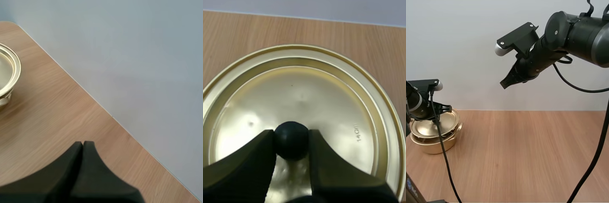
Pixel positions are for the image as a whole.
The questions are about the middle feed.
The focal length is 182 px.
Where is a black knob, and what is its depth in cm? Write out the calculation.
Position in the image: (291, 143)
Opposite edges: (291, 121), (291, 160)
Size in the image = 160 − 121 = 39 px
Physical size ≈ 2.5 cm
Distance from the camera = focal length × physical size / size in the image = 182 × 2.5 / 39 = 11.7 cm
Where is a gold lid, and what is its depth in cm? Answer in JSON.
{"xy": [299, 92], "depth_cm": 14.8}
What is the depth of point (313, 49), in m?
0.151
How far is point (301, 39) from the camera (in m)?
0.281
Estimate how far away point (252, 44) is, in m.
0.272
